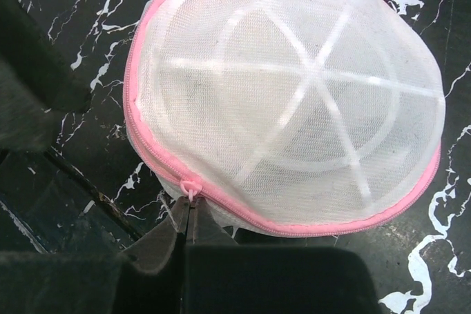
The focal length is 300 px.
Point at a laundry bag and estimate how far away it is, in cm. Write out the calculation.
Position in the image: (286, 103)
Edges: (125, 118), (443, 118)
Size in the image = 443 − 125 = 318 px
True size ≈ 15.1 cm
Depth = focal length × true size ÷ size in the image = 300 × 15.1 ÷ 318 = 14.2 cm
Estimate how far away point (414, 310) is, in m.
0.196
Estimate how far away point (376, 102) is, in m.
0.137
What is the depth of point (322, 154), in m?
0.137
